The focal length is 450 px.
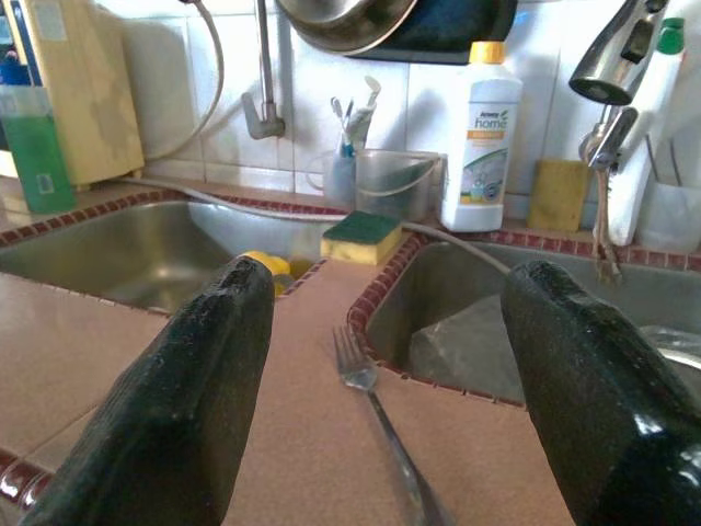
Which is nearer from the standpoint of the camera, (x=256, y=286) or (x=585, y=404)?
(x=585, y=404)

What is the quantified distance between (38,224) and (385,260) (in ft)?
1.519

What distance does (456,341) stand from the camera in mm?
461

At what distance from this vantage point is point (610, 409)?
0.061 metres

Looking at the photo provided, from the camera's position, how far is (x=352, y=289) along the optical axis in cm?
40.8

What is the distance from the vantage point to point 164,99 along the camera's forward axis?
765 mm

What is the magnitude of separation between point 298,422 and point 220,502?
191 millimetres

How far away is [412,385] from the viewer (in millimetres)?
281

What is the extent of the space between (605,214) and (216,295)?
544 mm

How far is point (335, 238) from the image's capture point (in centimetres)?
47.3

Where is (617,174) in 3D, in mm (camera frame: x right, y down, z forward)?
(301, -93, 495)

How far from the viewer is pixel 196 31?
0.697 meters

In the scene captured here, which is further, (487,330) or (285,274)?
(285,274)

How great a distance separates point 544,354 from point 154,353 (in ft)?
0.218

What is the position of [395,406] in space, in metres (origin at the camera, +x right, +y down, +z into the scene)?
(0.027, 0.089, 0.263)

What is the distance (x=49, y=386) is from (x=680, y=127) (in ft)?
2.155

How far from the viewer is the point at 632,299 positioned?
505 mm

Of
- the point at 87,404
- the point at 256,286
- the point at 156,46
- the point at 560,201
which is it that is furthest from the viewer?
the point at 156,46

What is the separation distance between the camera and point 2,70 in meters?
0.560

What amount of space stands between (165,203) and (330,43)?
36.2 centimetres

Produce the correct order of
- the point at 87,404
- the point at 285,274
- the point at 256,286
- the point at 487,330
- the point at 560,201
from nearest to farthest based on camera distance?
the point at 256,286 < the point at 87,404 < the point at 487,330 < the point at 560,201 < the point at 285,274

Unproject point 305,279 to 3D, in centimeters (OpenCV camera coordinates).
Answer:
(-4.4, 2.2, 43.4)

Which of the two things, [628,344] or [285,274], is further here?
[285,274]
